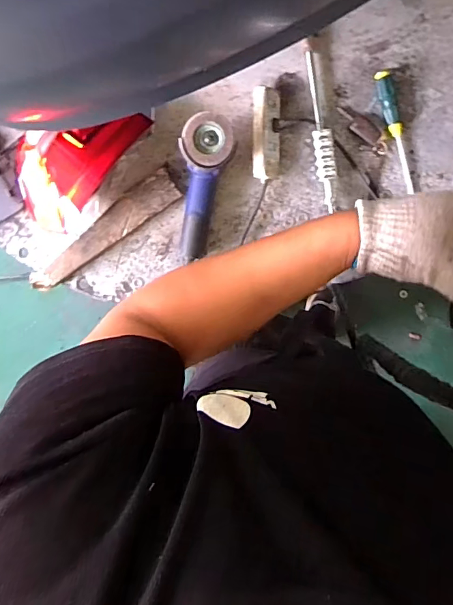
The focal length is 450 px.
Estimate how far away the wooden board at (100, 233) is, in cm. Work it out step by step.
Edges: (31, 285), (172, 181)
True size ≈ 37.5 cm
Size in the image = √((172 − 31)² + (285 − 181)²) = 175 px
Depth = focal length × true size ÷ size in the image = 450 × 37.5 ÷ 175 = 96.4 cm
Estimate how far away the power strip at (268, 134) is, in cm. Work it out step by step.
Edges: (265, 85), (263, 183)
True size ≈ 19.8 cm
Size in the image = √((265 − 263)² + (183 − 85)²) = 98 px
Depth = focal length × true size ÷ size in the image = 450 × 19.8 ÷ 98 = 90.9 cm
